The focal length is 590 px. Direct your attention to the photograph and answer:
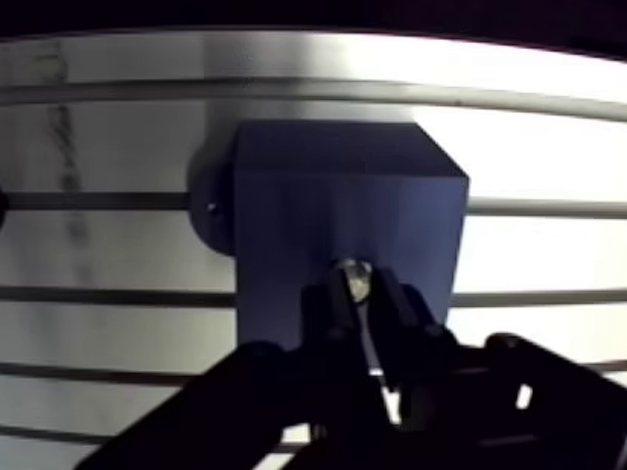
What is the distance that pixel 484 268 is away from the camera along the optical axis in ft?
0.907

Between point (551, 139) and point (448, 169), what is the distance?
9.3 cm

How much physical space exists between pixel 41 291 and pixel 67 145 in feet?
0.266

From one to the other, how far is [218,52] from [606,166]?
0.188 m

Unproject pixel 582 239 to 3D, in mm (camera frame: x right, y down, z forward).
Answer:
(137, 2, 274)

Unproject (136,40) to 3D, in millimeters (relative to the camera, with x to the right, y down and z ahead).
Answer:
(-70, -79, 219)

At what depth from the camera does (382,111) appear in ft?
0.787

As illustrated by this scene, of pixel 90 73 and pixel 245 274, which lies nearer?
pixel 245 274

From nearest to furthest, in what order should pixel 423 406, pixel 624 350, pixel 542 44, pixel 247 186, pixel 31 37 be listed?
pixel 423 406 < pixel 247 186 < pixel 31 37 < pixel 542 44 < pixel 624 350

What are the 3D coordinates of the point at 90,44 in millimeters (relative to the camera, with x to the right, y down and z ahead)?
(-90, -78, 218)

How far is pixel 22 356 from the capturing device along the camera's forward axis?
0.280m

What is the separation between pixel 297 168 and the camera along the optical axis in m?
0.183

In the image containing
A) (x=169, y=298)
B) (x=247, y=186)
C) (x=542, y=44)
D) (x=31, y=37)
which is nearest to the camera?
(x=247, y=186)

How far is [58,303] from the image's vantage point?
10.57 inches

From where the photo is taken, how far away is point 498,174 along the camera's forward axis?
0.838ft

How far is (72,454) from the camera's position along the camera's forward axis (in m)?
0.313

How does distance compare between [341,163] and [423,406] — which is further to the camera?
[341,163]

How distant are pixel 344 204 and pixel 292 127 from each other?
0.195 ft

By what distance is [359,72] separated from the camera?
232 millimetres

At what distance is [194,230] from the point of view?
249mm

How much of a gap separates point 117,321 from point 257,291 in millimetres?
116

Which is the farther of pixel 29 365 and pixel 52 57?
pixel 29 365

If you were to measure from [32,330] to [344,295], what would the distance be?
193 mm
